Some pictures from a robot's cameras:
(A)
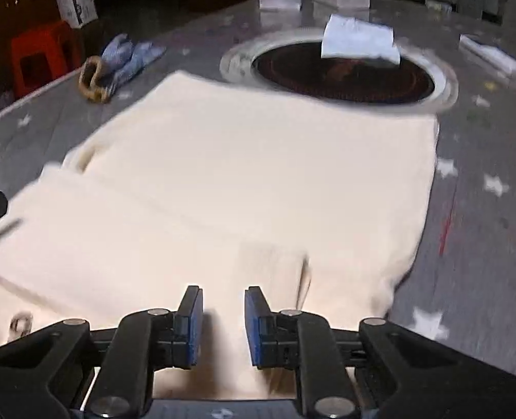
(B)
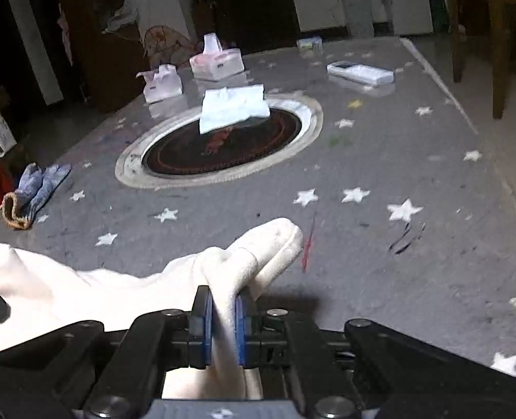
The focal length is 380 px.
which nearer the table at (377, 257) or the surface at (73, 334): the surface at (73, 334)
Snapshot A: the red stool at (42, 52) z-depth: 1622 millimetres
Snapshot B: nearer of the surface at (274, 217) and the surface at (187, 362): the surface at (187, 362)
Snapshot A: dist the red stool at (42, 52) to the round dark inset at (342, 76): 1805 millimetres
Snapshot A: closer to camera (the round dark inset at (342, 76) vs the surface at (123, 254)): the surface at (123, 254)
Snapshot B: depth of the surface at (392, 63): 709 millimetres
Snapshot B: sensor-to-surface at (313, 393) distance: 60 millimetres
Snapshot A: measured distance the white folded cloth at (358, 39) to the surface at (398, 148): 333 millimetres
